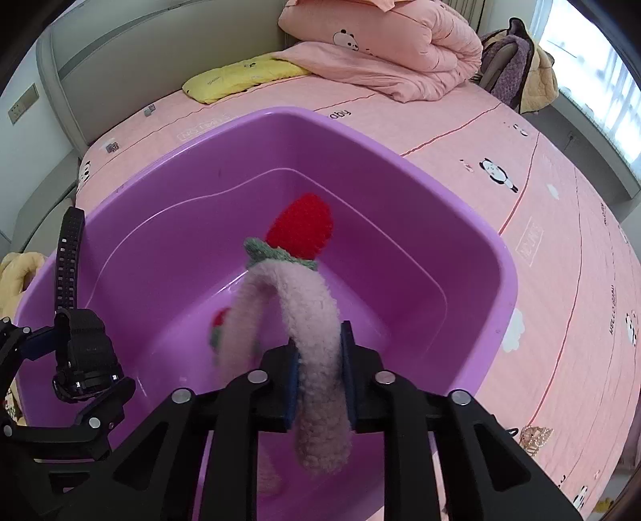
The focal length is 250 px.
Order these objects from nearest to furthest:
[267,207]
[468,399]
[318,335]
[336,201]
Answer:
[468,399], [318,335], [336,201], [267,207]

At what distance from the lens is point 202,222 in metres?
0.22

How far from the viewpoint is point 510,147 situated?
0.56 m

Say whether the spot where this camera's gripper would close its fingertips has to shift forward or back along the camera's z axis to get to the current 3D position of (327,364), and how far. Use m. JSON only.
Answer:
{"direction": "back", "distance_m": 0.029}

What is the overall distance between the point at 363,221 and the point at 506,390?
31.8 centimetres

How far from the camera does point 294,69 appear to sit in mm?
625

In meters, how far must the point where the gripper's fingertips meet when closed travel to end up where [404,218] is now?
0.11

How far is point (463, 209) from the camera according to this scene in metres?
0.14

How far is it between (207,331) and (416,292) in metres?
0.24

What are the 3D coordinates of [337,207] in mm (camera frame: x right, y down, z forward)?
(15, -62, 228)

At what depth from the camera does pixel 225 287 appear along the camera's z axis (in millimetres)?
300

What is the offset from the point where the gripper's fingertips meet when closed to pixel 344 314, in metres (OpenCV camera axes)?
(0.025, 0.013, 0.163)

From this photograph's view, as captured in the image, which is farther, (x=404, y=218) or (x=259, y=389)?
(x=404, y=218)

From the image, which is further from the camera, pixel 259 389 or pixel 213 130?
pixel 213 130

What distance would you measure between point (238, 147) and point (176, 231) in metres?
0.10

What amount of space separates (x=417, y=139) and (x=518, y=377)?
532 mm

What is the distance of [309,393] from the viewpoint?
0.314 ft

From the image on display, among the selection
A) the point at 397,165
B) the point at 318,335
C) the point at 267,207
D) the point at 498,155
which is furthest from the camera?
the point at 498,155

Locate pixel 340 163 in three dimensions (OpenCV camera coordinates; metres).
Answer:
(0.015, -0.091, 0.191)

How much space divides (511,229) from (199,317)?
564 millimetres

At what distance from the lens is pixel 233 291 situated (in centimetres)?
29.9

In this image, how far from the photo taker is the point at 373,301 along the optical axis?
10.80 inches

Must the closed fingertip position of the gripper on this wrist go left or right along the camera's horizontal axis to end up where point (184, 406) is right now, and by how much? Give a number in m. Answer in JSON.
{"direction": "left", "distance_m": 0.043}

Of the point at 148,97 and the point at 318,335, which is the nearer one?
the point at 318,335

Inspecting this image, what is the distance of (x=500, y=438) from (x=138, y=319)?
1.027ft

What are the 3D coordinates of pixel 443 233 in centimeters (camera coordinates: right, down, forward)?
(8.4, -2.7, 15.5)

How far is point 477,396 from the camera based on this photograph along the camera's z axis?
9.84 inches
